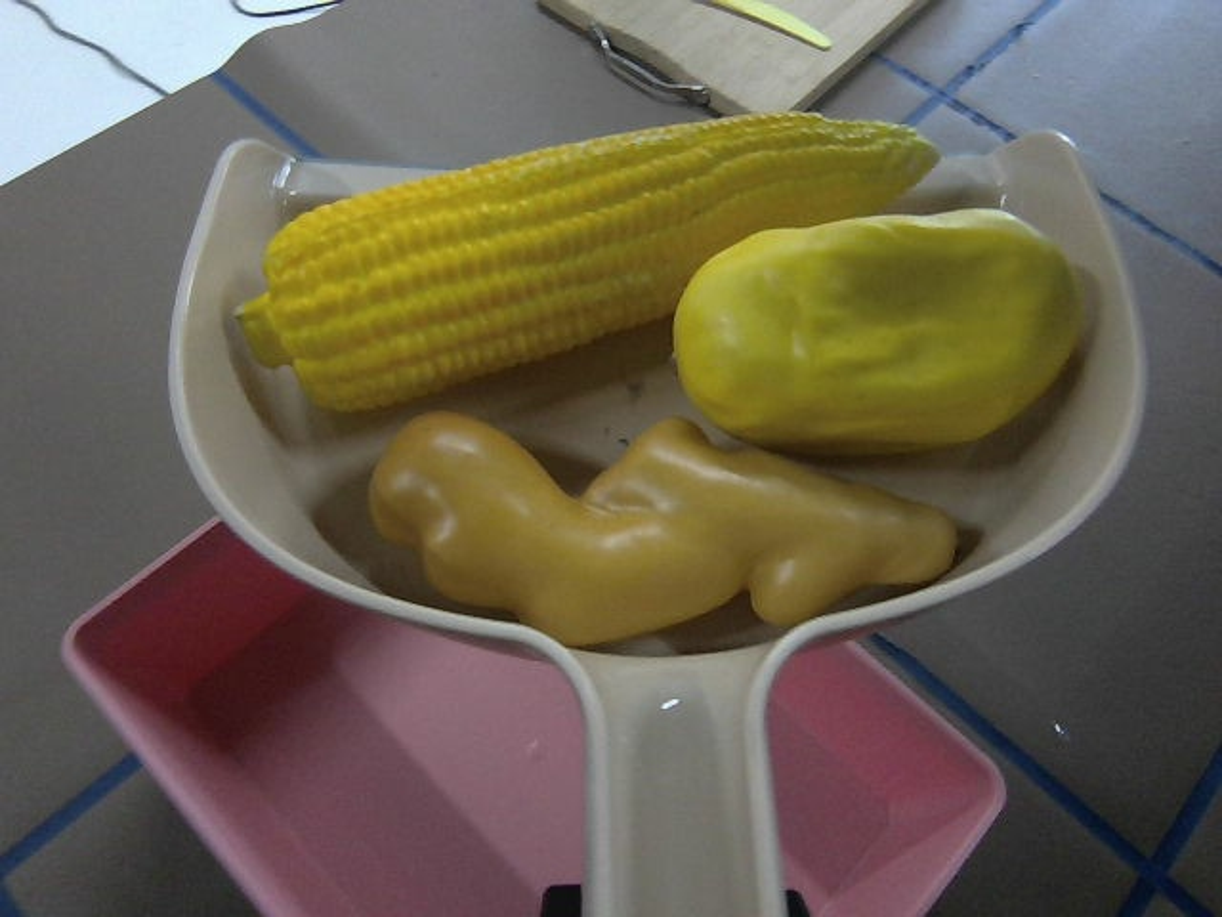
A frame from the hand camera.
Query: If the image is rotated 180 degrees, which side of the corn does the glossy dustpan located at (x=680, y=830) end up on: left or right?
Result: left
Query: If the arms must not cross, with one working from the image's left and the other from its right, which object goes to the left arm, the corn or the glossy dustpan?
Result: the corn
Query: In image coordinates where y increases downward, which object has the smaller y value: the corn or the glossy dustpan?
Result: the corn
